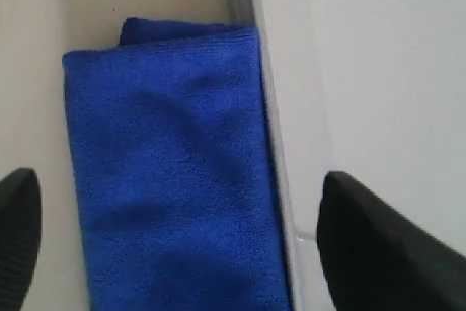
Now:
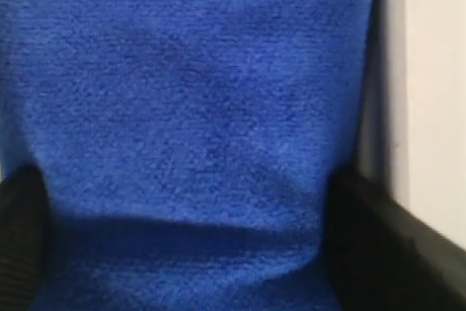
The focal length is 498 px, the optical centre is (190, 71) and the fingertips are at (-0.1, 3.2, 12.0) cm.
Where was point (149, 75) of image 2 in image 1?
[153, 113]
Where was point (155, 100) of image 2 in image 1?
[157, 126]
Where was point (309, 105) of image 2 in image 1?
[235, 123]
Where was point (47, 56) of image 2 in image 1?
[101, 110]
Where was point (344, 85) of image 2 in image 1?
[252, 111]
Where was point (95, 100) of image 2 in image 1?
[127, 129]
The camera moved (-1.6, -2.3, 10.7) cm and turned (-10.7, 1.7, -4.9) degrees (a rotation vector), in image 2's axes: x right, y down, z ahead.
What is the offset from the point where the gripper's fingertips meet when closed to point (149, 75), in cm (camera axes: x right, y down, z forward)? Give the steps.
In image 1: (153, 113)
Lens distortion: small
With the camera's turn undone = (153, 113) rotated by (10.7, -1.7, 4.9) degrees = (139, 16)
Parallax in y = 16 - 75 = -59 px
Pixels from centre = 16 - 71 = -55 px
Depth = (focal length × move down - pixels from centre × move ahead) / parallax = (498 × (-2.3) - (-55) × 10.7) / (-59) = (-1145.4 - (-588.5)) / (-59) = -556.9 / (-59) = 9.4 cm
Right of the camera = (x - centre x) × depth / focal length = (149 - 190) × 9.4 / 498 = -0.8 cm
Down from the camera = (y - centre y) × depth / focal length = (75 - 71) × 9.4 / 498 = 0.1 cm
Offset = (right, down, depth) - fingertips = (-0.8, 0.1, 9.4) - (-0.1, 3.2, 12.0) = (-0.7, -3.1, -2.6) cm
Between the fingers? no
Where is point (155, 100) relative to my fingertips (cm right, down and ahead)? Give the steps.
In image 1: (157, 126)
Lens distortion: small
With the camera's turn undone = (157, 126) rotated by (10.7, -1.7, 4.9) degrees = (142, 29)
Parallax in y = 29 - 100 = -71 px
Pixels from centre = 29 - 71 = -42 px
Depth = (focal length × move down - pixels from centre × move ahead) / parallax = (498 × (-2.3) - (-42) × 10.7) / (-71) = (-1145.4 - (-449.4)) / (-71) = -696 / (-71) = 9.8 cm
Right of the camera = (x - centre x) × depth / focal length = (155 - 190) × 9.8 / 498 = -0.7 cm
Down from the camera = (y - centre y) × depth / focal length = (100 - 71) × 9.8 / 498 = 0.6 cm
Offset = (right, down, depth) - fingertips = (-0.7, 0.6, 9.8) - (-0.1, 3.2, 12.0) = (-0.6, -2.6, -2.2) cm
Between the fingers? no
